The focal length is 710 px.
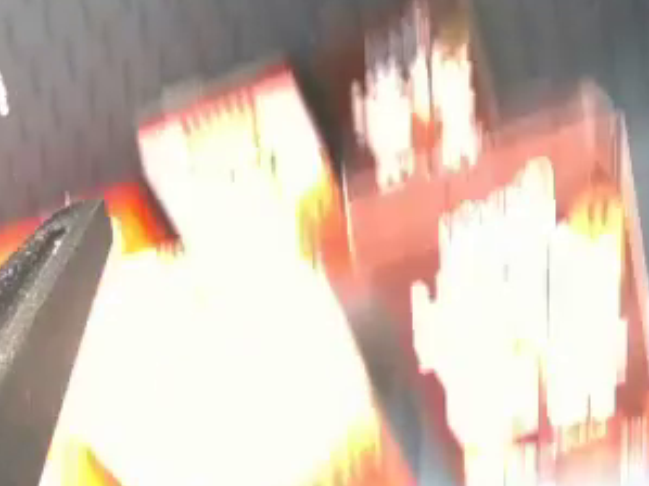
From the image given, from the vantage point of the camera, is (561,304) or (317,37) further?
(317,37)

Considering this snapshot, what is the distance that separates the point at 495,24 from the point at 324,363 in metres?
0.293

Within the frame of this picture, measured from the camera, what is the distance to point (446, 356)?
254mm

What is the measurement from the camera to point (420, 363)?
25.5cm

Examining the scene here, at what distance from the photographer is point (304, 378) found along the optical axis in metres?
0.259

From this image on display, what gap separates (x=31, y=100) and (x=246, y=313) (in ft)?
0.876

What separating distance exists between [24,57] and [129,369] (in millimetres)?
259

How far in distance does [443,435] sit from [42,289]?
212 millimetres

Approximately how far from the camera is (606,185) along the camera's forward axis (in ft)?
0.726

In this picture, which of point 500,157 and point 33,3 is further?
point 33,3

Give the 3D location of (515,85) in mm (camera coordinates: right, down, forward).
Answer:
(127, -105, 482)

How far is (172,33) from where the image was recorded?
434mm

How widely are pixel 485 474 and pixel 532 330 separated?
0.078 meters

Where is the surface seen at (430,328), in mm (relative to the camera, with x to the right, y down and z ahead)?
(37, 30, 246)

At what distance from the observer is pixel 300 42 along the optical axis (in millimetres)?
447

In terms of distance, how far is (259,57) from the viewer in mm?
448

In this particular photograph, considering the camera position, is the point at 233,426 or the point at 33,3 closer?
the point at 233,426

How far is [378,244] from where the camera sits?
229 millimetres

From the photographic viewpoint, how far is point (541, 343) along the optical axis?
0.825 ft

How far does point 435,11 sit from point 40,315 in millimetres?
358

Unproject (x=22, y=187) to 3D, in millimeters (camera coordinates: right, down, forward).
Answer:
(-195, -35, 465)
